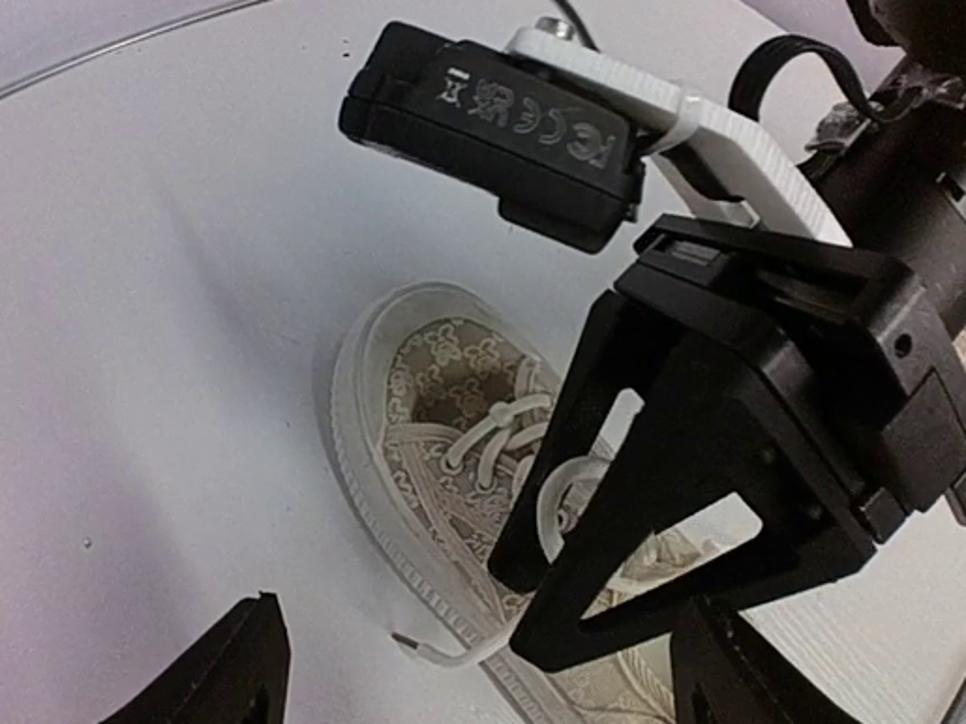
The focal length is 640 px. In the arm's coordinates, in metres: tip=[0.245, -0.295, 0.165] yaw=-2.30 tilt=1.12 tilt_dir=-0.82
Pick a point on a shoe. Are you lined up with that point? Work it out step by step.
Shoe: pixel (443, 396)
Spot straight below the gripper: (414, 689)
Offset right in the picture ≈ 0.004 m
Offset up in the picture ≈ 0.113 m
Picture right, in the arm's axes = (cos(yaw), sin(yaw)) = (cos(-2.30), sin(-2.30)) = (-0.666, -0.746)
Picture up, in the arm's axes = (-sin(yaw), cos(yaw)) = (0.746, -0.666)
Move = offset right · picture right + offset up · picture up = 0.004 · (-0.666, -0.746) + 0.113 · (0.746, -0.666) = (0.082, -0.078) m
New position = tip + move = (0.245, -0.295) + (0.082, -0.078) = (0.327, -0.373) m
Length of the move = √(0.082² + (-0.078)²) = 0.113 m
Lined up (within 0.02 m)? 0.113 ≥ 0.02, so no
